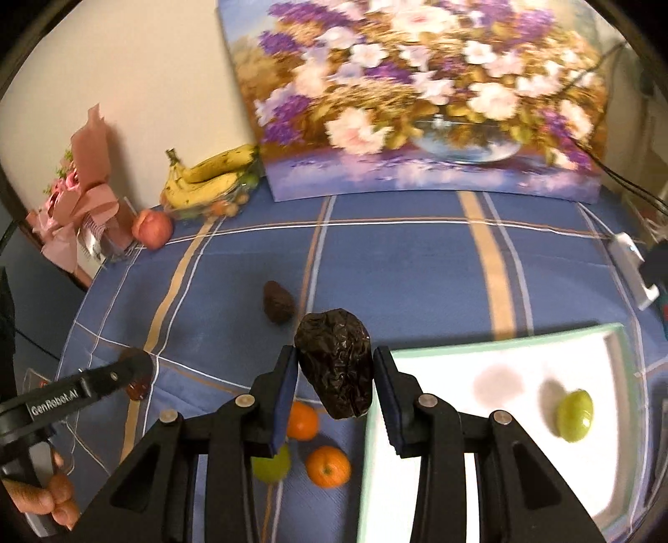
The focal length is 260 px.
<question>Let me know the depth of the point at (356, 369). Tell me briefly.</question>
<answer>I'd say 4 in.</answer>
<question>Tell me the distance between the point at (385, 259) and the point at (258, 82). Tell me briefly.</question>
<answer>Around 12 in.</answer>
<question>Need the farther of the point at (258, 82) and the point at (479, 100) from the camera. Tell me briefly.</question>
<answer>The point at (258, 82) sits farther back.</answer>
<question>How far does the point at (223, 85) lie from the point of view of this shot? Tell me briefly.</question>
<answer>That's 12 in.</answer>
